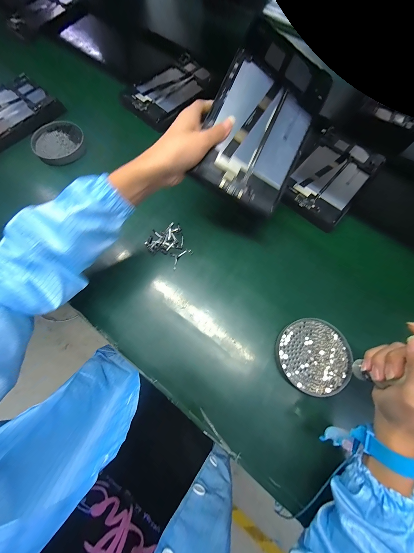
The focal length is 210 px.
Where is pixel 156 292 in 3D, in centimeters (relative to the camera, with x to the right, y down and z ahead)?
(-9.2, 2.9, 37.6)

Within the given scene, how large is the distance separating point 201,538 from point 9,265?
1.342 feet

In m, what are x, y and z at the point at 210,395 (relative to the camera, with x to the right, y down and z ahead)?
(0.006, 0.189, 0.328)

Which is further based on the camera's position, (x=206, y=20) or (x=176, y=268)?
(x=206, y=20)

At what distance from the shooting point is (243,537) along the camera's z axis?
2.921 feet

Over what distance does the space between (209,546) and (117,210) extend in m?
0.441

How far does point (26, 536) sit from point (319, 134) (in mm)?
725

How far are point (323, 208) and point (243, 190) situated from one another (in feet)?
0.713

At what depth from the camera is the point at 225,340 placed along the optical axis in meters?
0.352

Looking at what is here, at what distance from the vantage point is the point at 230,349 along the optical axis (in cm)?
34.7

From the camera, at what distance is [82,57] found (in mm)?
671

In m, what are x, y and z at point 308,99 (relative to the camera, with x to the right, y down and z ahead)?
(0.157, -0.275, 0.321)

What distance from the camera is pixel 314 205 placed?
427 millimetres

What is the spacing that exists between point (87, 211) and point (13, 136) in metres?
0.481

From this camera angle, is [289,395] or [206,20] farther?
[206,20]

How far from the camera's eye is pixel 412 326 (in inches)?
8.15

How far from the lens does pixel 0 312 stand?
21.4 centimetres

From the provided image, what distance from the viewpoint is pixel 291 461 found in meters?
0.297

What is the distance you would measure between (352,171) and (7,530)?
0.675 m

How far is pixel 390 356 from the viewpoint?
221mm

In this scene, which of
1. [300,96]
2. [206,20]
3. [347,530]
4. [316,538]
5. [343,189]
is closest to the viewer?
[347,530]

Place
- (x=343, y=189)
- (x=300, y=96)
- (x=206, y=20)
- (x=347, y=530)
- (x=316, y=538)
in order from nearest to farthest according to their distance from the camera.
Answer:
(x=347, y=530)
(x=316, y=538)
(x=300, y=96)
(x=343, y=189)
(x=206, y=20)
